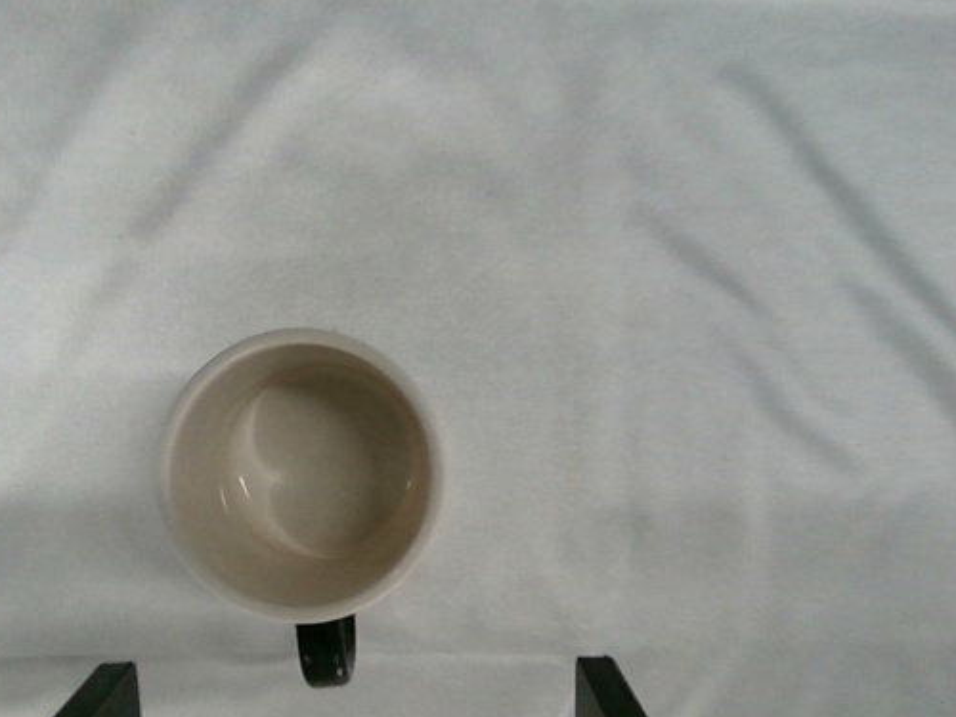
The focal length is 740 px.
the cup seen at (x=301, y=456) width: 0.11 m.
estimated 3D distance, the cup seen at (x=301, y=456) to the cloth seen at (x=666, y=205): 0.20 m.
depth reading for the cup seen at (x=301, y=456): 0.32 m.
